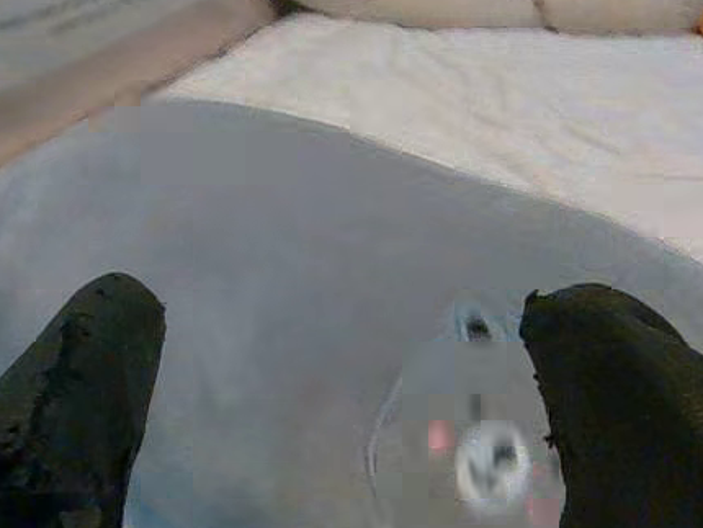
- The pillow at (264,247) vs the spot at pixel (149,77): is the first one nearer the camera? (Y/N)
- Y
